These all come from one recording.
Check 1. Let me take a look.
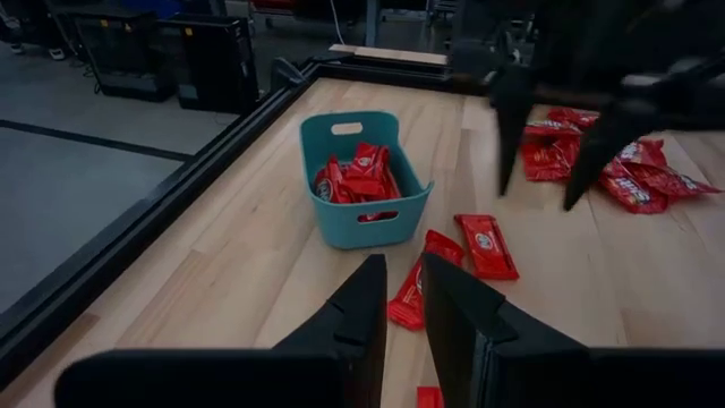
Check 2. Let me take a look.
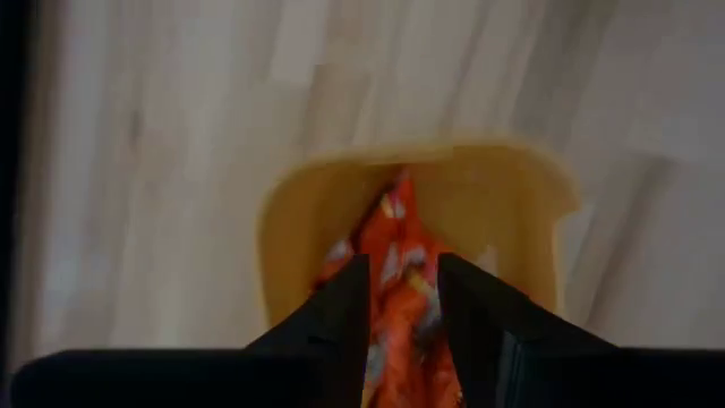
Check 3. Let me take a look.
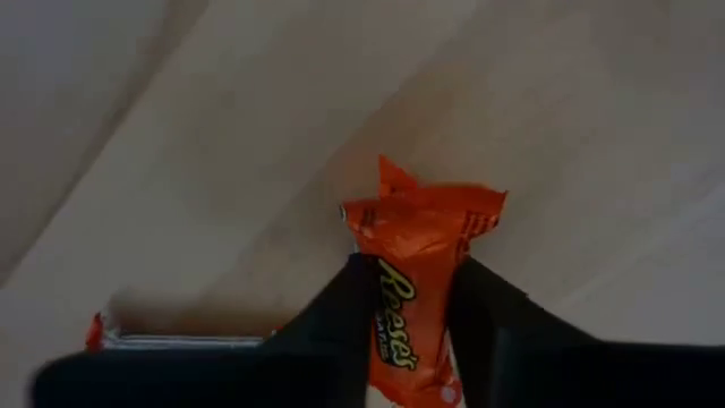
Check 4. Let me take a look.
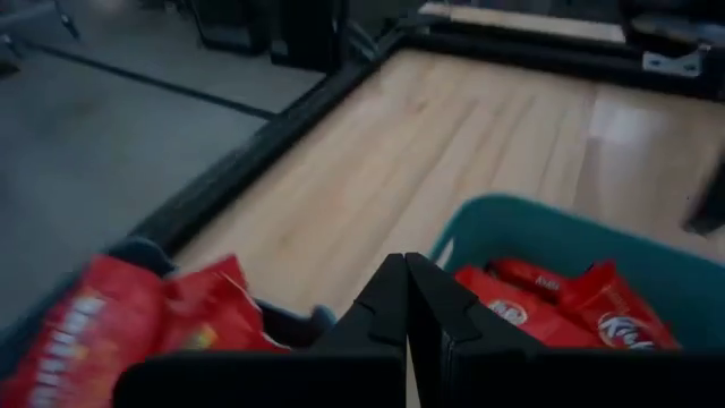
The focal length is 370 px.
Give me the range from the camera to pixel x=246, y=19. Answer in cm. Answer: 233.8
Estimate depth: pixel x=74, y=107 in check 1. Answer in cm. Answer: 232.6
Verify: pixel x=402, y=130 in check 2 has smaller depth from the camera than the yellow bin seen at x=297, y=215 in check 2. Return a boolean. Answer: false
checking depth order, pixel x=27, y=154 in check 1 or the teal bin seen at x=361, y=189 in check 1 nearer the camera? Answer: teal bin seen at x=361, y=189 in check 1
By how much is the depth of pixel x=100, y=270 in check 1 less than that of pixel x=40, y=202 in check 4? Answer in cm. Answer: 125.6
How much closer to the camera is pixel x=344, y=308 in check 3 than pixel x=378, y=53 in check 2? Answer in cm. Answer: 9.1
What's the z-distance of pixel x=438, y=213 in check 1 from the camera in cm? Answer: 35.9
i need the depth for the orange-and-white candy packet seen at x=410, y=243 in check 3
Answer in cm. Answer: 8.8
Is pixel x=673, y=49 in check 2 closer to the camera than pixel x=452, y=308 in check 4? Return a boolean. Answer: false
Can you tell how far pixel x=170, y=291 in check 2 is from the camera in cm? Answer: 20.0
